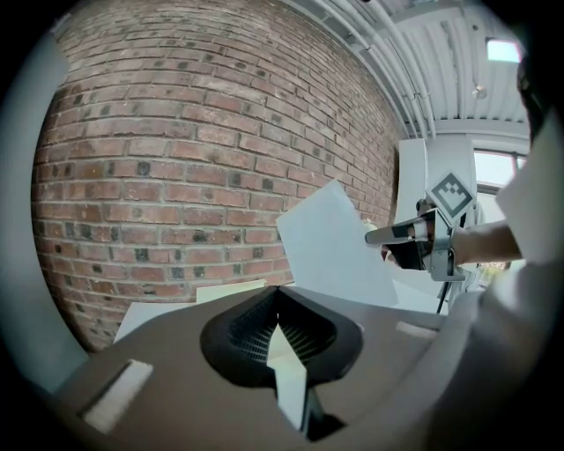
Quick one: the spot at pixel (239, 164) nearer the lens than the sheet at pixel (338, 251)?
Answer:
no
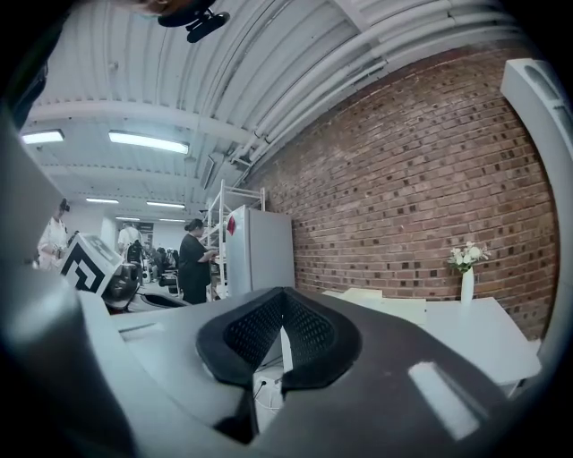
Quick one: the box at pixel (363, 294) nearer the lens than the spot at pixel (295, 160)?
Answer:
yes
